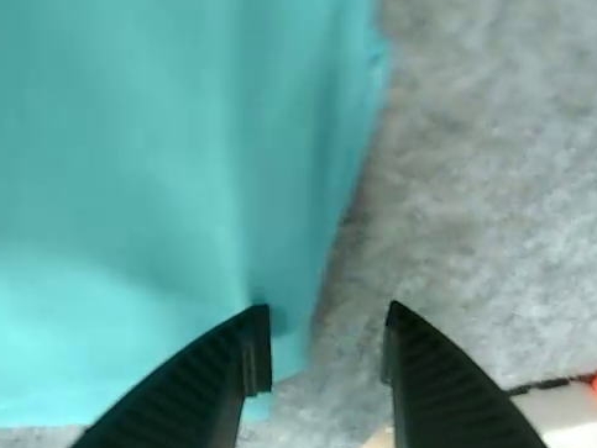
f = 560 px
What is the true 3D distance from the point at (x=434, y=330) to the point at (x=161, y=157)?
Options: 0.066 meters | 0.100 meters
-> 0.066 meters
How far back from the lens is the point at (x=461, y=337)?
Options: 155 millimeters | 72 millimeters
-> 155 millimeters
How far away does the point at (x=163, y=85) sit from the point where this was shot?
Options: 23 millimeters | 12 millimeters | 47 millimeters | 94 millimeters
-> 94 millimeters
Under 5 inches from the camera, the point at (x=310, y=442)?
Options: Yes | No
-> No
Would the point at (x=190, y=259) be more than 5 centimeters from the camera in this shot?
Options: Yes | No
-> Yes
